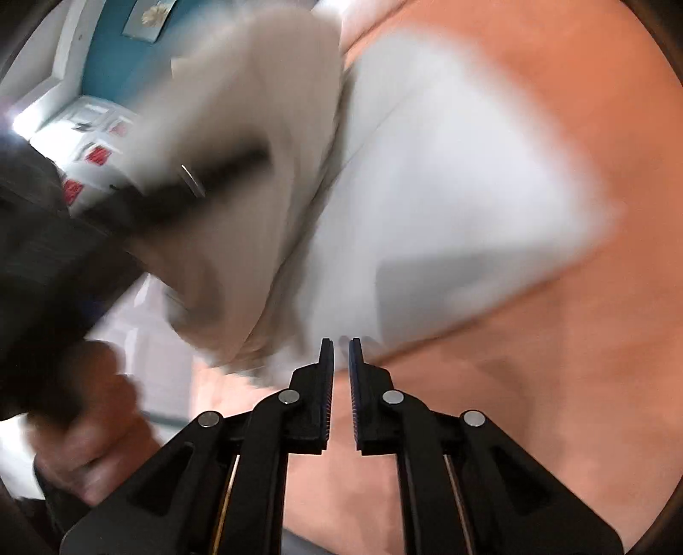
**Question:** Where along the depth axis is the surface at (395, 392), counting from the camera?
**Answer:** 7.9 cm.

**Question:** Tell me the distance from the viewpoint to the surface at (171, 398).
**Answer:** 113.9 cm.

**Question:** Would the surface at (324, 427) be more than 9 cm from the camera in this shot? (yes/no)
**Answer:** No.

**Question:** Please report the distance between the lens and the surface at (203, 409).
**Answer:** 48.4 cm.

